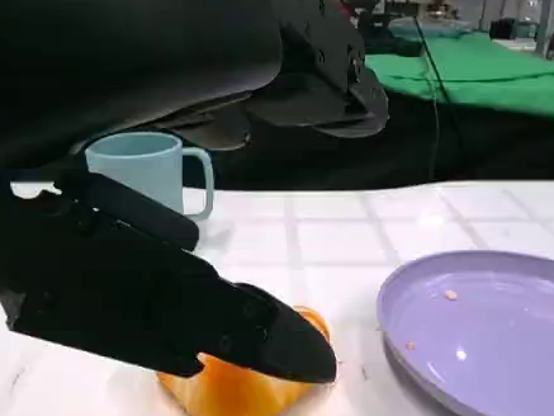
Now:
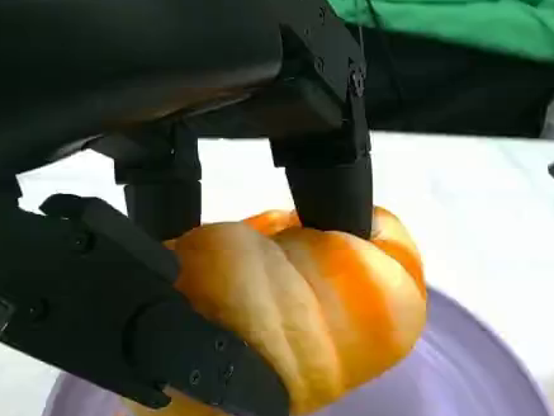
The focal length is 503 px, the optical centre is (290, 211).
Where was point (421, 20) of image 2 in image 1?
[481, 95]
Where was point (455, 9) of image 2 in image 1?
[507, 85]
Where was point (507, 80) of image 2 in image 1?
[553, 138]
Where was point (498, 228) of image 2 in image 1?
out of view
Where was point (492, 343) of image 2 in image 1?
out of view
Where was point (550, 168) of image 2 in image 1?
out of view
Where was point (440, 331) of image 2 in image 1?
out of view
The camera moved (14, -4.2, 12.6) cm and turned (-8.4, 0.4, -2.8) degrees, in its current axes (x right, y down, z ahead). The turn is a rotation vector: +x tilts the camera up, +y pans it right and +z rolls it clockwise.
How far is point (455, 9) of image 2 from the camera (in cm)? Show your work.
In image 1: (507, 85)
Lens distortion: small
Corrected for the turn = (507, 85) rotated by (8.4, -0.4, 2.8) degrees = (521, 15)
Disparity in x = 521 - 455 = 66 px
Pixels from centre = 521 - 290 = 231 px
Depth = (focal length × move right - pixels from centre × move ahead) / disparity = (503 × 14 - 231 × 12.6) / 66 = (7042 - 2910.6) / 66 = 4131.4 / 66 = 62.6 cm
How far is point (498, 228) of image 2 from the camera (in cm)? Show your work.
In image 1: out of view, so can't triangulate
Depth ≈ 36.2 cm
